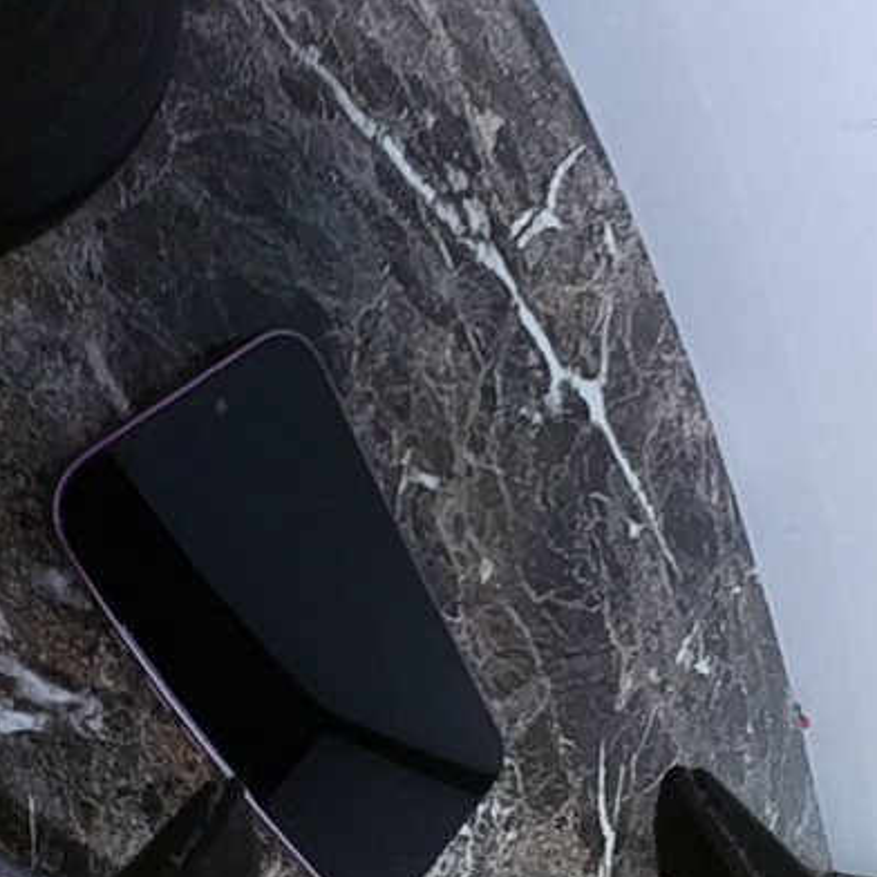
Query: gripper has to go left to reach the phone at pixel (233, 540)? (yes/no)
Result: Yes
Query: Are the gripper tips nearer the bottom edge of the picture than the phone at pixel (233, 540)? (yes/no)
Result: Yes.
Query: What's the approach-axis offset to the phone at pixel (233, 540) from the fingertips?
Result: Estimated 0.070 m.
